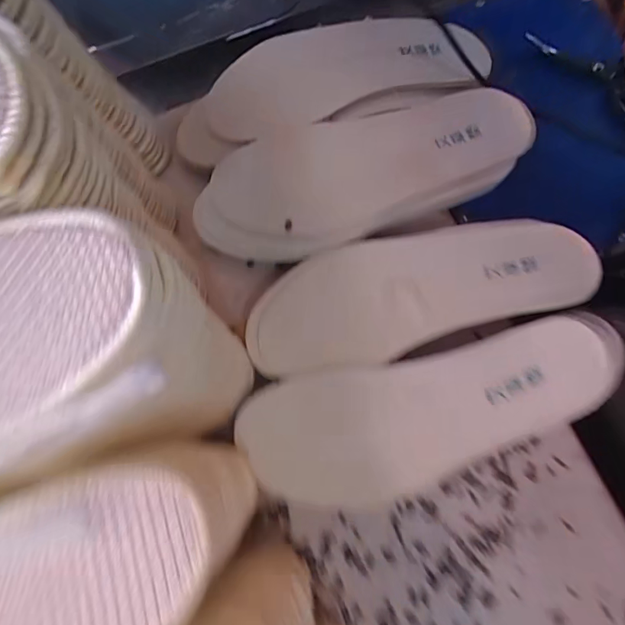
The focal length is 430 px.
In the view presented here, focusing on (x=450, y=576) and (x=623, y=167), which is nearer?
(x=450, y=576)

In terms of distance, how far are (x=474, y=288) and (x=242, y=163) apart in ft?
0.66

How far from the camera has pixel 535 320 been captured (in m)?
0.29

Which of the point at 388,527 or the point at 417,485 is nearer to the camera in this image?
the point at 417,485

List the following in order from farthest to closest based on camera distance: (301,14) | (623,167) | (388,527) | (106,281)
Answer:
(301,14), (623,167), (388,527), (106,281)

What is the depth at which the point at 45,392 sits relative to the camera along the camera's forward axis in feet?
0.52

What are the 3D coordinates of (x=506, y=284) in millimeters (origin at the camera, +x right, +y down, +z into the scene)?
(143, -21, 306)

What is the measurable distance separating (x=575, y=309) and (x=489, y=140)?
0.474 feet

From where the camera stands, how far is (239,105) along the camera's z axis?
0.34 meters

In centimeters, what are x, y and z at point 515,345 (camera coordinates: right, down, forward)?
(14.1, 2.2, 29.0)

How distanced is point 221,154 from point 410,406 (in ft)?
0.80

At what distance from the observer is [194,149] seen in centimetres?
34.3

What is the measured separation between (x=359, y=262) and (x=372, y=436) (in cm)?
12.4

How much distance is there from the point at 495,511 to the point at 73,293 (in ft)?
1.02

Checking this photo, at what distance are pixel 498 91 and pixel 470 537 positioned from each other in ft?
1.15

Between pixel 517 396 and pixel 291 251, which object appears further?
pixel 291 251

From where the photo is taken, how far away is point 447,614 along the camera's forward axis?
0.31 metres

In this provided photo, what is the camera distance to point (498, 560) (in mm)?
311

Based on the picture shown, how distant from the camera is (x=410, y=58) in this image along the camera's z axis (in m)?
0.35

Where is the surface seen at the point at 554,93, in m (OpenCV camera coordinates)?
(0.231, -0.208, 0.383)

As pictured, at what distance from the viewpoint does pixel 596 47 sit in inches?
15.58

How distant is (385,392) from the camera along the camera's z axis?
29.3 cm

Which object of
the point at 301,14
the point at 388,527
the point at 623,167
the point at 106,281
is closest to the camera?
the point at 106,281
